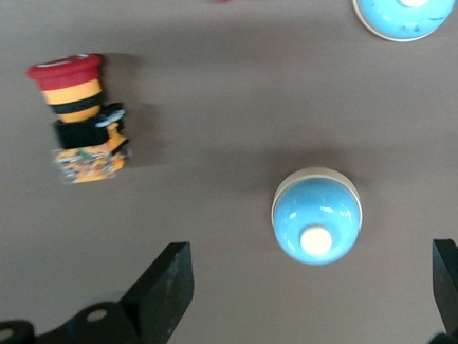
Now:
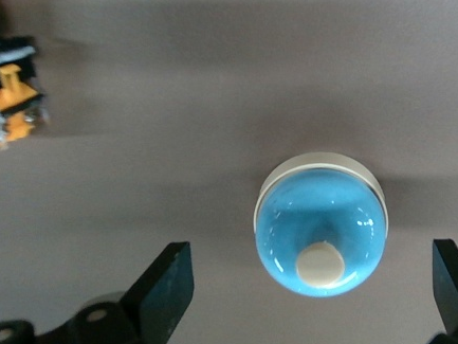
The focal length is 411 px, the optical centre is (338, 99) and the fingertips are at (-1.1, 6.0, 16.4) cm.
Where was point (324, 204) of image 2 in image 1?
[317, 201]
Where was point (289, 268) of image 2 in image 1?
[296, 244]
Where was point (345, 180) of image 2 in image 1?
[330, 185]
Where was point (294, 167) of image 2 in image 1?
[297, 178]
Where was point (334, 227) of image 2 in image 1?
[325, 216]
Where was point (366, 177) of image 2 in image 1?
[345, 182]
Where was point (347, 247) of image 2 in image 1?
[334, 229]
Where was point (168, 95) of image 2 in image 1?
[211, 136]
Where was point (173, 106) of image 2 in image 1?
[215, 142]
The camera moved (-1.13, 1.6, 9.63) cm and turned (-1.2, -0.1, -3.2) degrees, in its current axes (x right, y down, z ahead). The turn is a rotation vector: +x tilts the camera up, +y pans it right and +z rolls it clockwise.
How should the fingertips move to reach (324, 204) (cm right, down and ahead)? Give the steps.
In image 1: (317, 201)
Lens distortion: small
Corrected for the turn = (317, 201) rotated by (1.2, 0.1, 3.2) degrees = (312, 191)
Parallax in y = 191 − 204 = -13 px
Pixels from centre = 191 − 99 = 92 px
Depth = (focal length × move down − pixels from centre × move ahead) ÷ parallax = (411 × 1.6 − 92 × 9.63) ÷ (-13) = (657.6 − 885.96) ÷ (-13) = -228.36 ÷ (-13) = 17.6 cm
Right of the camera = (x − centre x) × depth ÷ focal length = (324 − 338) × 17.6 ÷ 411 = -0.6 cm
Down from the camera = (y − centre y) × depth ÷ focal length = (204 − 99) × 17.6 ÷ 411 = 4.5 cm
Offset = (right, down, depth) − fingertips = (-0.6, 4.5, 17.6) − (-1.1, 6.0, 16.4) = (0.5, -1.5, 1.2) cm
Is that point where the fingertips would close? maybe
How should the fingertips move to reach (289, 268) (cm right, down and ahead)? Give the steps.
In image 1: (296, 244)
Lens distortion: small
Corrected for the turn = (296, 244) rotated by (1.2, 0.1, 3.2) degrees = (289, 232)
Parallax in y = 232 − 268 = -36 px
Pixels from centre = 232 − 99 = 133 px
Depth = (focal length × move down − pixels from centre × move ahead) ÷ parallax = (411 × 1.6 − 133 × 9.63) ÷ (-36) = (657.6 − 1280.79) ÷ (-36) = -623.19 ÷ (-36) = 17.3 cm
Right of the camera = (x − centre x) × depth ÷ focal length = (289 − 338) × 17.3 ÷ 411 = -2.1 cm
Down from the camera = (y − centre y) × depth ÷ focal length = (268 − 99) × 17.3 ÷ 411 = 7.1 cm
Offset = (right, down, depth) − fingertips = (-2.1, 7.1, 17.3) − (-1.1, 6.0, 16.4) = (-1.0, 1.1, 0.9) cm
Is that point where the fingertips would close? maybe
